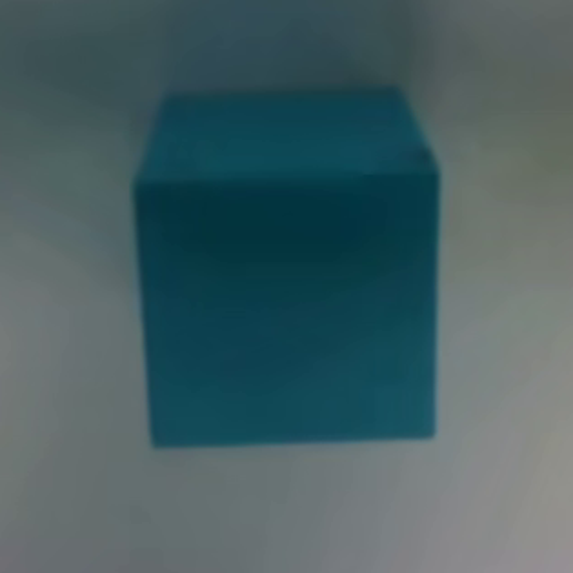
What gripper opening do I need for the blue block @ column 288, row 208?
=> 0.040 metres.
